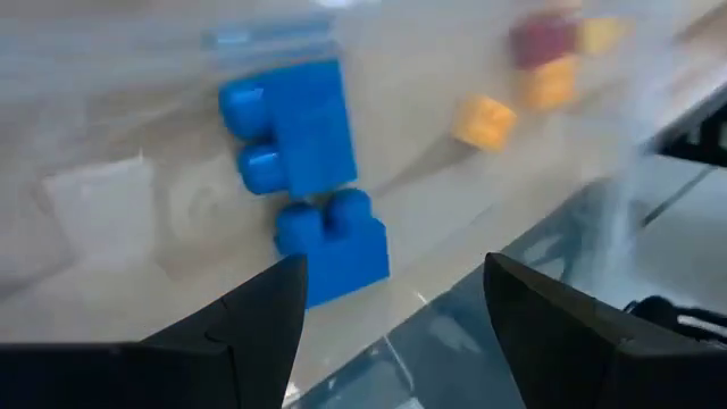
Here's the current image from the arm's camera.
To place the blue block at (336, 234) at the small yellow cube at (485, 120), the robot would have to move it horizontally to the right in the image.
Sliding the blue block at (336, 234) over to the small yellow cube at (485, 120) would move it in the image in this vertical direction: up.
